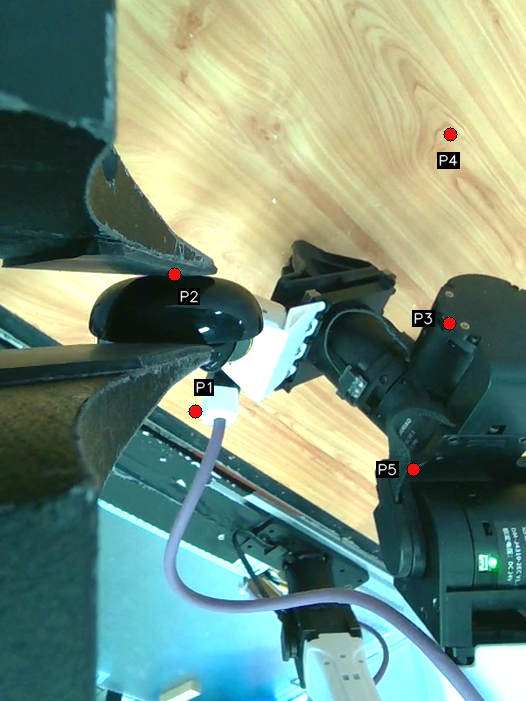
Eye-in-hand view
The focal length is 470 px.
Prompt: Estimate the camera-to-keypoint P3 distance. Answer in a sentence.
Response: Keypoint P3 has a depth from the camera of 223 mm.

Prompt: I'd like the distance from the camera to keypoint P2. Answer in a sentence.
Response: Seen from the camera, keypoint P2 lies at a depth of 124 mm.

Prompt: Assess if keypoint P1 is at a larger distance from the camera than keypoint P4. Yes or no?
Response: Yes

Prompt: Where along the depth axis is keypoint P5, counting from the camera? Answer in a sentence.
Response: The range from the camera to keypoint P5 is 254 mm.

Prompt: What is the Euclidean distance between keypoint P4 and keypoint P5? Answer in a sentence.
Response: The Euclidean distance from keypoint P4 to keypoint P5 measures 273 mm.

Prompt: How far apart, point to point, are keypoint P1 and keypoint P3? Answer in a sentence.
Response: Measured in 3D, the distance from keypoint P1 to keypoint P3 is 338 mm.

